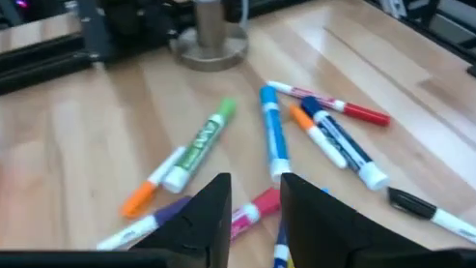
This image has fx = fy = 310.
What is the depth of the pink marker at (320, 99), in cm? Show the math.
Actual span: about 13.7 cm
Edge pixels: (266, 83), (389, 121)
Span in pixels = sqrt((389 - 266)^2 + (121 - 83)^2) = 129 px
Distance = focal length * actual span / span in pixels = 310 * 13.7 / 129 = 32.9 cm
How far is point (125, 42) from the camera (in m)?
0.424
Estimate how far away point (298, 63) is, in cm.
39.7
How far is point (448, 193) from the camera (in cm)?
26.2
